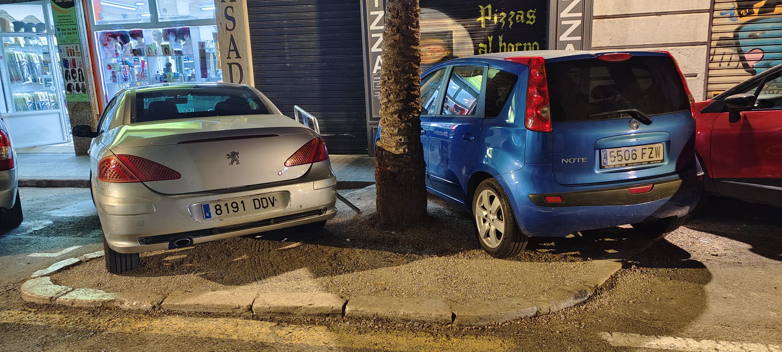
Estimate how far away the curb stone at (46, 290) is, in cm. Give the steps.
Edge pixels: (20, 291), (72, 289)
Real span ≈ 38.4 cm
Span in pixels = √((72 − 20)² + (291 − 289)²) = 52 px
Focal length ≈ 520 px
Depth = focal length × real span ÷ span in pixels = 520 × 38.4 ÷ 52 = 384.0 cm
